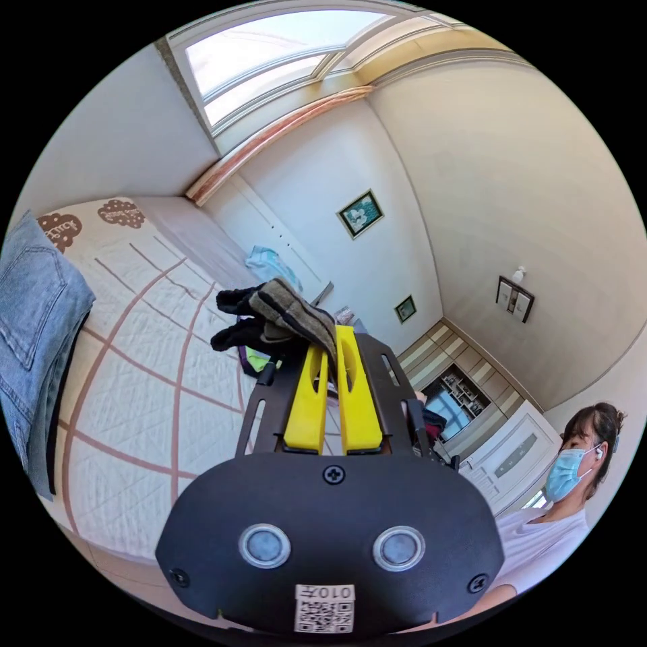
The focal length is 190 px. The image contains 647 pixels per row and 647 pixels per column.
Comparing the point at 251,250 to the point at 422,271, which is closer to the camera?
the point at 251,250

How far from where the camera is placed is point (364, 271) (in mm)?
3750

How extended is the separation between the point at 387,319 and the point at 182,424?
192.01 inches

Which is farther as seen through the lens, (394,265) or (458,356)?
(458,356)

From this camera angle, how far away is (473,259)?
10.079ft

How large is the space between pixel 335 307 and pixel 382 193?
2477 mm

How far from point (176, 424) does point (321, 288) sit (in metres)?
3.384

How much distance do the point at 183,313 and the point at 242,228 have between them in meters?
2.402

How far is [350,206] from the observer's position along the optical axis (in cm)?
286.5

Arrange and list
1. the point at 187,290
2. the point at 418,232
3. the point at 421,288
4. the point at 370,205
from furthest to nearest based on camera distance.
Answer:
the point at 421,288, the point at 418,232, the point at 370,205, the point at 187,290

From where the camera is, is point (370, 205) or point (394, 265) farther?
point (394, 265)

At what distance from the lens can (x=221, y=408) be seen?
1.692 ft

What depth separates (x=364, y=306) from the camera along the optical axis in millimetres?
4277

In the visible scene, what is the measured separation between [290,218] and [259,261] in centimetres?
97.5

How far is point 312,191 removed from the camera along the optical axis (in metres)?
2.524

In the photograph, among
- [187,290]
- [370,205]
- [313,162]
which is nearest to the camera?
[187,290]

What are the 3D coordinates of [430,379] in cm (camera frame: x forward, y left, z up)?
(523.5, -321.4, -155.3)

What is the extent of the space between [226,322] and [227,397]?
46.4 cm

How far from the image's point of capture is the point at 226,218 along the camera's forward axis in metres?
2.239

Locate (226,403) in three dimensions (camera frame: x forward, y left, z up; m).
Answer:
(0.548, 0.336, -0.247)

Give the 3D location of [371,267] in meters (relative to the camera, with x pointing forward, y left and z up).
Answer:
(3.754, -0.933, 1.275)

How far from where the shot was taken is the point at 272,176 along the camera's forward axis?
7.143 ft

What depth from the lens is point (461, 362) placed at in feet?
15.995
